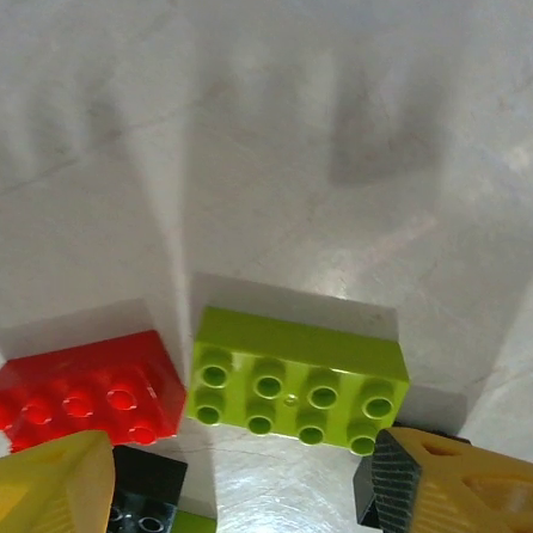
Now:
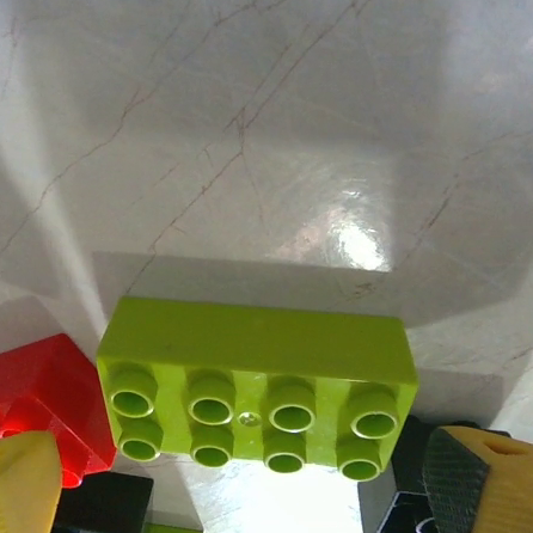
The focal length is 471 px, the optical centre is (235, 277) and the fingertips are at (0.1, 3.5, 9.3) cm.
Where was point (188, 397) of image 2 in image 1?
[253, 377]
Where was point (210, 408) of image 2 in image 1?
[269, 384]
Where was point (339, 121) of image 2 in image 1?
[374, 208]
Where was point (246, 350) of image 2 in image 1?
[294, 349]
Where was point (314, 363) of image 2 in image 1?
[341, 362]
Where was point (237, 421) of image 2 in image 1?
[281, 400]
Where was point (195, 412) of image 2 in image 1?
[257, 387]
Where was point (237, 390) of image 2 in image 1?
[287, 375]
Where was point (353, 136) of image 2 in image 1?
[381, 218]
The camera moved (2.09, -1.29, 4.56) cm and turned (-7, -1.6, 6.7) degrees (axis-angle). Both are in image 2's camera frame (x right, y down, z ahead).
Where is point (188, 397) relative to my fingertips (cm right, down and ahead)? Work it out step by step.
In image 1: (253, 377)
Lens distortion: small
With the camera's turn undone = (253, 377) rotated by (7, 1.6, -6.7) degrees = (274, 315)
Disparity in x = 274 - 188 = 86 px
Pixels from centre = 274 - 235 = 39 px
Depth = (focal length · move right - pixels from centre · move ahead) / disparity = (471 · 2.09 - 39 · 4.56) / 86 = (984.39 - 177.84) / 86 = 806.55 / 86 = 9.4 cm
Right of the camera = (x - centre x) · depth / focal length = (188 - 235) · 9.4 / 471 = -0.9 cm
Down from the camera = (y - centre y) · depth / focal length = (397 - 277) · 9.4 / 471 = 2.4 cm
From the fingertips = (right, down, depth) - fingertips = (-0.9, 2.4, 9.4) - (0.1, 3.5, 9.3) = (-1.0, -1.1, 0.1) cm
Between the fingers? maybe
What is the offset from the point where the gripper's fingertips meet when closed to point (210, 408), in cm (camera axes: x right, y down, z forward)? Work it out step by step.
In image 1: (269, 384)
Lens distortion: small
With the camera's turn undone = (269, 384) rotated by (7, 1.6, -6.7) degrees = (290, 320)
Disparity in y = 320 - 408 = -88 px
Pixels from centre = 320 - 277 = 43 px
Depth = (focal length · move down - pixels from centre · move ahead) / disparity = (471 · (-1.29) - 43 · 4.56) / (-88) = (-607.59 - 196.08) / (-88) = -803.67 / (-88) = 9.1 cm
Right of the camera = (x - centre x) · depth / focal length = (210 - 235) · 9.1 / 471 = -0.5 cm
Down from the camera = (y - centre y) · depth / focal length = (408 - 277) · 9.1 / 471 = 2.5 cm
From the fingertips = (right, down, depth) - fingertips = (-0.5, 2.5, 9.1) - (0.1, 3.5, 9.3) = (-0.6, -1.0, -0.2) cm
Between the fingers? yes
